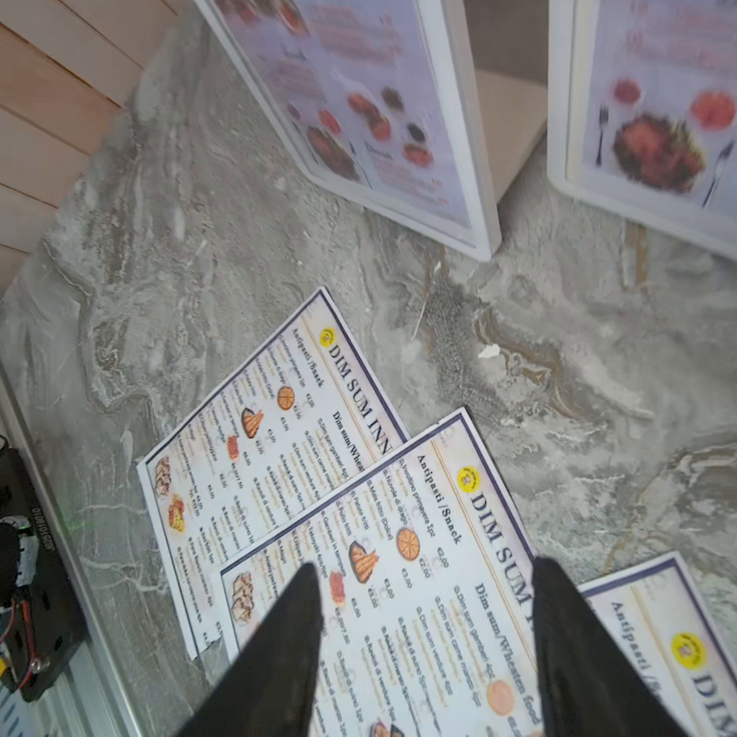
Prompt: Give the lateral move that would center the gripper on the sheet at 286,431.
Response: Around 10.0 centimeters left.

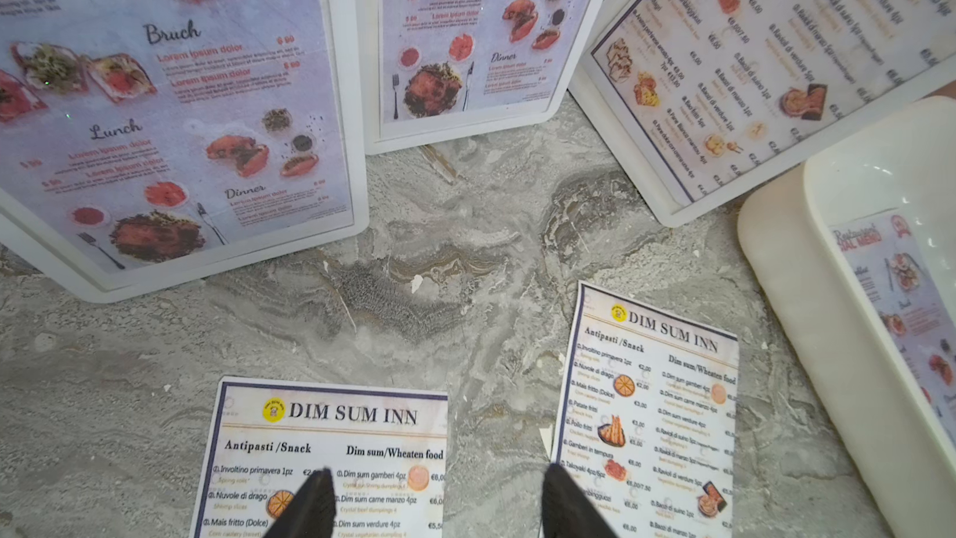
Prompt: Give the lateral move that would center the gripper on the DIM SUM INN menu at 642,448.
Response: Around 14.2 centimeters right.

